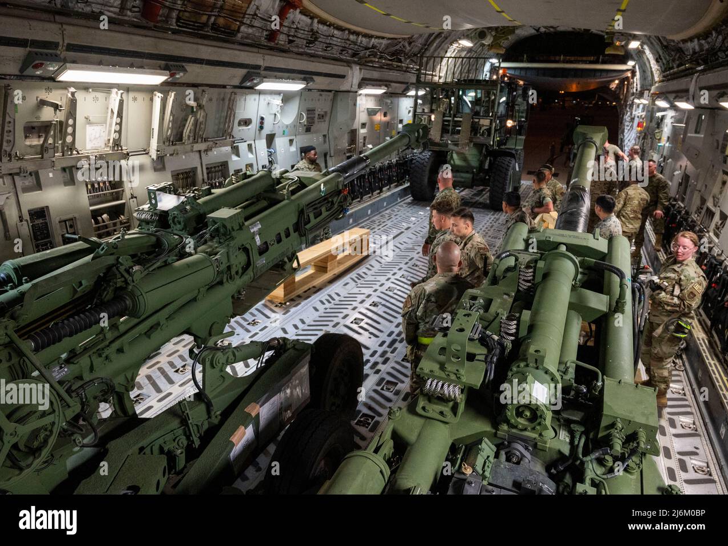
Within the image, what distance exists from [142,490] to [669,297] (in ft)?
16.0

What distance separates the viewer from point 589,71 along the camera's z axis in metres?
18.9

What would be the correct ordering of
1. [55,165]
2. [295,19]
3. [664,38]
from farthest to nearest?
[664,38] → [295,19] → [55,165]

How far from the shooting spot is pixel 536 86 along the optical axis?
20763 millimetres

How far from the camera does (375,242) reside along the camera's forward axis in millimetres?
9853

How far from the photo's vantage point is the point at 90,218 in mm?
6154

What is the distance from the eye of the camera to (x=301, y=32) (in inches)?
332

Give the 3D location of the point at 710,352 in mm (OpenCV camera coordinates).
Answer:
(3924, 900, 5602)

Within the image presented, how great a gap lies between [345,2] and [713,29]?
17.4 feet

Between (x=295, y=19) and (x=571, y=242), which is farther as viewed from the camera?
(x=295, y=19)

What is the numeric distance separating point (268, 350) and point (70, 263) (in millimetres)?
1545

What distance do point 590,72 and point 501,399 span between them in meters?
19.8

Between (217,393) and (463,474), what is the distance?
5.77ft

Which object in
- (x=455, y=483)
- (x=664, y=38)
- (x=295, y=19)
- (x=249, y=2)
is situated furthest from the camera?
(x=664, y=38)

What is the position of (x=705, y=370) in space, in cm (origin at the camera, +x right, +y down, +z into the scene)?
(365, 104, 528)

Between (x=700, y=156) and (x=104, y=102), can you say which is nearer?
(x=104, y=102)

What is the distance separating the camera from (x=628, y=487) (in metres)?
2.55

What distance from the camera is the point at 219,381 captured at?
11.2ft

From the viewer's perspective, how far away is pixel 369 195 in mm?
12516

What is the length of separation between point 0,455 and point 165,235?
5.85 feet

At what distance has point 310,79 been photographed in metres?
9.23

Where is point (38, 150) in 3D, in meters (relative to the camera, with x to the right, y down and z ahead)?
(-3.61, -1.36, 5.45)

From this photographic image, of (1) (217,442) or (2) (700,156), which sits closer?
(1) (217,442)
